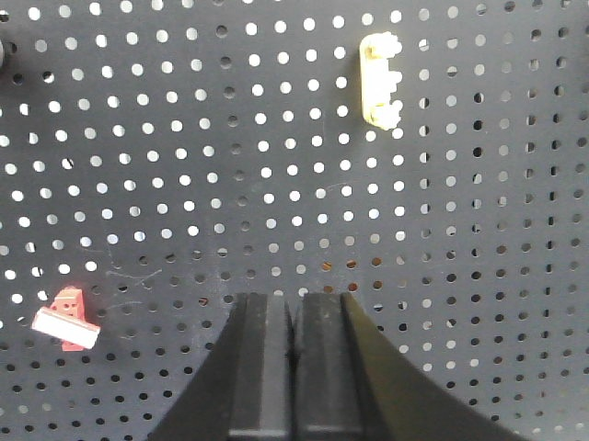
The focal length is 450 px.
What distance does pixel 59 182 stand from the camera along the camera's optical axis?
0.865 feet

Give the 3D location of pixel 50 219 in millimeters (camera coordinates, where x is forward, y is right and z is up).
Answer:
(269, -144, -8)

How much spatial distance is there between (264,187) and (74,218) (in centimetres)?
11.4

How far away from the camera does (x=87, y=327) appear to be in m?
0.28

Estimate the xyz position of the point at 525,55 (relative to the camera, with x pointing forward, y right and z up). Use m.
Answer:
(0.260, 0.131, 0.085)

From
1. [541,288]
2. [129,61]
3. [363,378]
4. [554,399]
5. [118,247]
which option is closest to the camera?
[363,378]

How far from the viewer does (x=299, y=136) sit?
264 millimetres

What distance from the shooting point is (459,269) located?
29.2cm

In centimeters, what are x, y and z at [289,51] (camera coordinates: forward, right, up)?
(25.2, -0.3, 8.5)

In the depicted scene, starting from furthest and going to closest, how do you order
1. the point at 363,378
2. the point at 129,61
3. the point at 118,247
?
1. the point at 118,247
2. the point at 129,61
3. the point at 363,378

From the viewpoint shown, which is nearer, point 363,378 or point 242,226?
point 363,378

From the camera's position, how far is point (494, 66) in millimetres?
260

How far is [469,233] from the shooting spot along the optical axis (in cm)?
28.6

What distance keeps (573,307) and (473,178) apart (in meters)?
0.12

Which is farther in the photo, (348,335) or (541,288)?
(541,288)

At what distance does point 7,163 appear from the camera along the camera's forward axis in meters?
0.26

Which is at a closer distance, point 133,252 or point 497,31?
point 497,31

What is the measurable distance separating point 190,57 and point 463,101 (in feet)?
0.51

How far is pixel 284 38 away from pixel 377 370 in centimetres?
21.1

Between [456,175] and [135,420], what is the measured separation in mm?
265

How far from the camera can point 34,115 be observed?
9.97 inches

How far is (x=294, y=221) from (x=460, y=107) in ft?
0.39

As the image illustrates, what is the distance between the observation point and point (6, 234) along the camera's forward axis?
27.0cm
